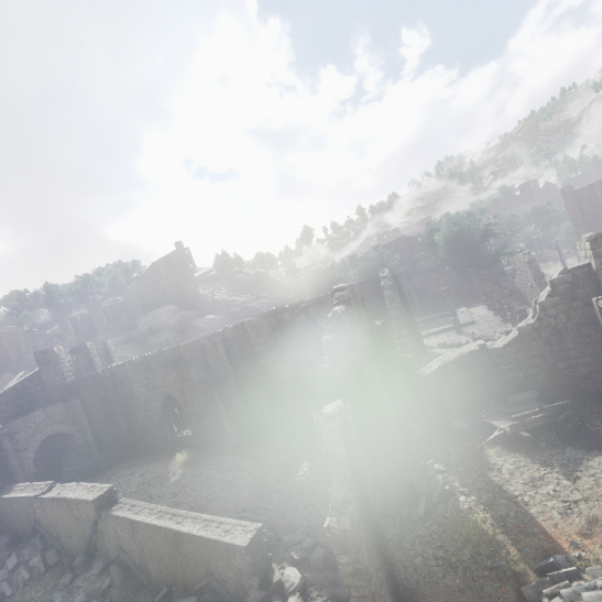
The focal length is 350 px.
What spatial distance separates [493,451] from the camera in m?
13.4

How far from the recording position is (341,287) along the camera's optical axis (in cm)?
1313

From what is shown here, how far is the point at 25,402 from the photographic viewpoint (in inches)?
954

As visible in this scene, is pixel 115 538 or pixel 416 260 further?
pixel 416 260

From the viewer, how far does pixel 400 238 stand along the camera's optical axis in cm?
5765

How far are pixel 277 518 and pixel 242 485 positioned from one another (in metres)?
3.29

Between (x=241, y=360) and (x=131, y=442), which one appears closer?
(x=241, y=360)

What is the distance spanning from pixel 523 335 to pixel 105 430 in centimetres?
2605

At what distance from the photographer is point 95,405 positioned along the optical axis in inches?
955

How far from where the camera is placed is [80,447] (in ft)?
75.2

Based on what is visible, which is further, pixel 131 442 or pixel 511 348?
pixel 131 442

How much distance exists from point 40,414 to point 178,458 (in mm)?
8776

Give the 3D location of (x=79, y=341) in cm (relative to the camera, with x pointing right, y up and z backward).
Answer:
(-3579, -671, -5794)

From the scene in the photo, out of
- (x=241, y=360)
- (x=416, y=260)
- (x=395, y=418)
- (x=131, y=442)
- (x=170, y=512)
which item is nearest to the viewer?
(x=170, y=512)

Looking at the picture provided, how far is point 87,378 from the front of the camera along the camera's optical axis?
24.0 m

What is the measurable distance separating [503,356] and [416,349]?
8875 millimetres

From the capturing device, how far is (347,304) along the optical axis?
506 inches

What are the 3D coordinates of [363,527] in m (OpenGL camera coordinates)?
(1.44, -5.18, -7.91)

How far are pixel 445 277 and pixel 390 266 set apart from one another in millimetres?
8015

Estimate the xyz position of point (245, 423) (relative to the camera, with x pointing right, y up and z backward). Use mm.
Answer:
(-3272, -7371, -21114)

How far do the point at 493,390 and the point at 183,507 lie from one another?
49.9ft

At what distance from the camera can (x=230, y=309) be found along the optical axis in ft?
185

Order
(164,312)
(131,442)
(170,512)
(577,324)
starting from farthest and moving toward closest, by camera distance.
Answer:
(164,312) > (131,442) > (577,324) > (170,512)
